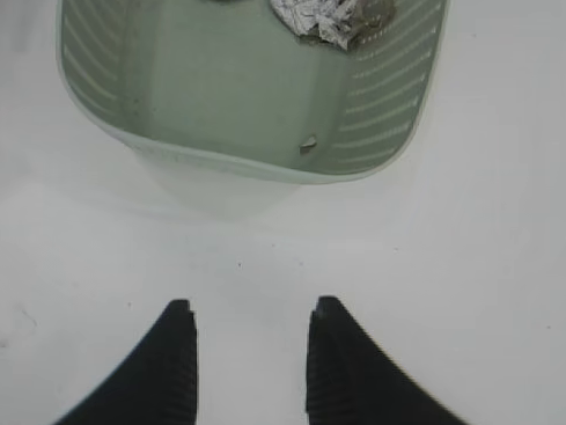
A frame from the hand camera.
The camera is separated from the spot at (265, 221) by 31.3 cm.
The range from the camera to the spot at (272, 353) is 30.8 cm.
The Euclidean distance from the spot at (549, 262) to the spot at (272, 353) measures 17.0 cm.
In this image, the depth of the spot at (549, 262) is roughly 34.1 cm.
